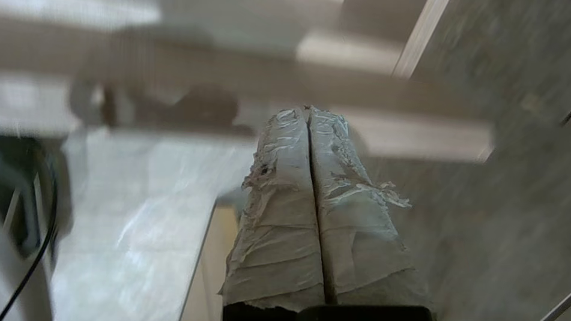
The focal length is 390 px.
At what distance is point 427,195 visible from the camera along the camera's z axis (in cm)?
43.8

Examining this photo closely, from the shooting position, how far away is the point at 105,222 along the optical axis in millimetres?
791

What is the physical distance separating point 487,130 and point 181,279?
2.738ft

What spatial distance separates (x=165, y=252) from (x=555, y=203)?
2.611 ft

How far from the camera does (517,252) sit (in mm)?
334

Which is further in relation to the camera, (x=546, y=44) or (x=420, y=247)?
(x=420, y=247)

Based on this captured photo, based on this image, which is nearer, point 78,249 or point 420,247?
point 420,247

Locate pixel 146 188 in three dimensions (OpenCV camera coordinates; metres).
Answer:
(-0.281, 0.057, 0.768)

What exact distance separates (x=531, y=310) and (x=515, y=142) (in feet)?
0.46

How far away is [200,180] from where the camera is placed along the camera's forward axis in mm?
798

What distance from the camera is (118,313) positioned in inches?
38.77

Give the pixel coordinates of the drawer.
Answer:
(427,134)

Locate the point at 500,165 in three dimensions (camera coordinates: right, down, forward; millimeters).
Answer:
(193, 4, 350)

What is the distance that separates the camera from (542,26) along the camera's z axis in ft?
1.03

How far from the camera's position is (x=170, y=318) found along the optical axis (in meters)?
1.06

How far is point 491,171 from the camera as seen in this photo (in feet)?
1.18
